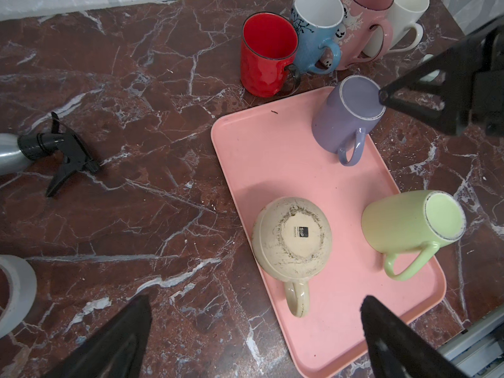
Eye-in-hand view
Sweeping a sheet leftward across the whole view, which ends up covered last: the red mug near (269, 43) or the green mug near (409, 222)?
Answer:
the red mug
If someone viewed this photo upside down, would the red mug near (269, 43) look higher than the purple mug near (351, 113) to them?
Answer:
no
Is the purple mug near (351, 113) lost if only the left half of the frame is kept?
Answer:
yes
After spinning the image a half circle, would the green mug near (409, 222) lie right or left of centre?
Answer:
left
In normalised coordinates running from -1 at the right edge to +1 at the left edge, is the purple mug near (351, 113)'s horizontal coordinate positive or negative?
Answer:
negative
